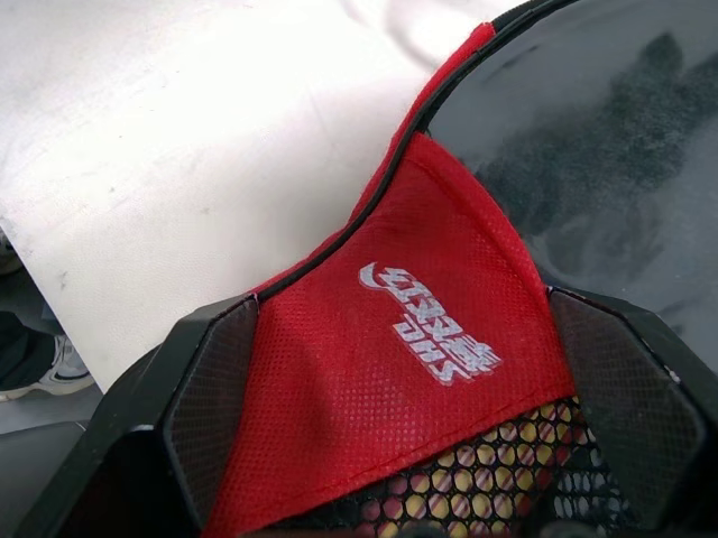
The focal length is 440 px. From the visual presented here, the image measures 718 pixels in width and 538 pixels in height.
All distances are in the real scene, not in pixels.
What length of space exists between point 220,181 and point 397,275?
0.076m

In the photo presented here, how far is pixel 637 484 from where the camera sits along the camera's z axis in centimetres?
7.1

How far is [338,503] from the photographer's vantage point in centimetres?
7.9

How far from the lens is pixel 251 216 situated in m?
0.144

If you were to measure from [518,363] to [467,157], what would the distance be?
0.062 metres

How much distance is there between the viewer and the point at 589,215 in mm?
107

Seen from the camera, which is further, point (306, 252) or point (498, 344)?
point (306, 252)

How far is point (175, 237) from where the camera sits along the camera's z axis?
14.2 cm

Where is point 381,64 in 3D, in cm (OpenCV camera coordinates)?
(1.0, -7.4, 16.1)

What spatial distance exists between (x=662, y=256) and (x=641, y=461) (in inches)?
2.50

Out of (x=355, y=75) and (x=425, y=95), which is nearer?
(x=425, y=95)

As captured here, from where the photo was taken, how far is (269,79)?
0.543ft

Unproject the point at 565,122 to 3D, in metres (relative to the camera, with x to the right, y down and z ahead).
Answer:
(0.055, -0.038, 0.115)

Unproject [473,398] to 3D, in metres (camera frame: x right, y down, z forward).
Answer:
(0.023, 0.026, 0.086)

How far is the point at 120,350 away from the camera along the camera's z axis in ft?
0.428

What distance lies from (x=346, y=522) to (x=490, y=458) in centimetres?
2.9

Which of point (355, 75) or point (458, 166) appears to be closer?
point (458, 166)

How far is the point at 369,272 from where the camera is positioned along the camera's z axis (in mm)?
108

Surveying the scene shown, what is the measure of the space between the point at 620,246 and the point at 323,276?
0.072 m

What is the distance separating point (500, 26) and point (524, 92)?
0.018m

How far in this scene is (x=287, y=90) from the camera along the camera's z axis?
6.40 inches
